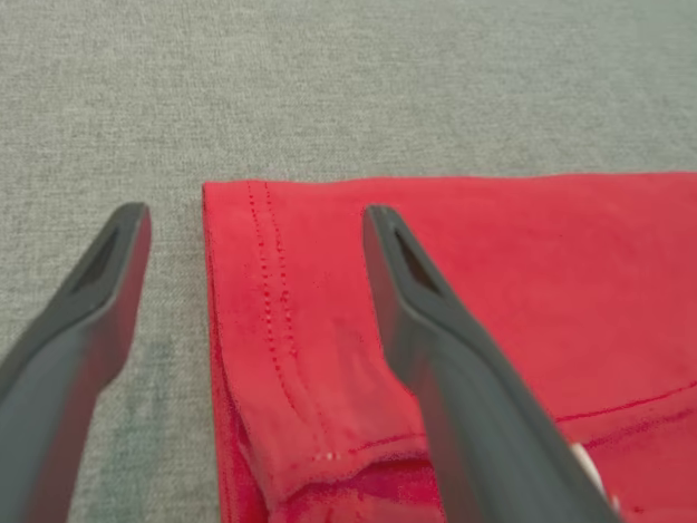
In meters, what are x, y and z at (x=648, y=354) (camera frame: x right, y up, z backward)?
(0.081, -0.025, -0.170)

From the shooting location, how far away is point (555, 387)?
0.511 feet

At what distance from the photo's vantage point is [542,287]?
172 millimetres

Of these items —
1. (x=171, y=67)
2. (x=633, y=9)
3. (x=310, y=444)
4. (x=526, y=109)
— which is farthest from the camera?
(x=633, y=9)

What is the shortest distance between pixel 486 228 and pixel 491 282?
1.7 cm

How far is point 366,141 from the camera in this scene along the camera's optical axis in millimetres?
192

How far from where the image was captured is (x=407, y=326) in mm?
86

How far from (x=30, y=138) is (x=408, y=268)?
13.3cm

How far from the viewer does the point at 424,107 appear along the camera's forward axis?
0.689 ft

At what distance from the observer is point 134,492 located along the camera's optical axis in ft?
0.392

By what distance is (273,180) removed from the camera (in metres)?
0.172

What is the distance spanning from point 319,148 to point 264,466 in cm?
10.4

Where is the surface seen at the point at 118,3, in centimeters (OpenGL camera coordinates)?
(-9.5, 10.8, -20.5)

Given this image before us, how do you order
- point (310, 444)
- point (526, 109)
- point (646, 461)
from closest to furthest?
point (310, 444)
point (646, 461)
point (526, 109)

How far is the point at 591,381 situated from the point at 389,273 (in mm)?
94

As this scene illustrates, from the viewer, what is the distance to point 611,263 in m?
0.183

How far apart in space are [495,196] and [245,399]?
0.337 ft

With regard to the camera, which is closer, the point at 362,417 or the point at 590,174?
the point at 362,417

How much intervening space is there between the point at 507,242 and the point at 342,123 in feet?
0.222

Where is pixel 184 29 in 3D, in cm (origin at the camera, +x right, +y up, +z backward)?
(-6.5, 9.3, -20.3)

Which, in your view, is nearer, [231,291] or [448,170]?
[231,291]

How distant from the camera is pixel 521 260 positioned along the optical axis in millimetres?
174

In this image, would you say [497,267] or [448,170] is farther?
[448,170]
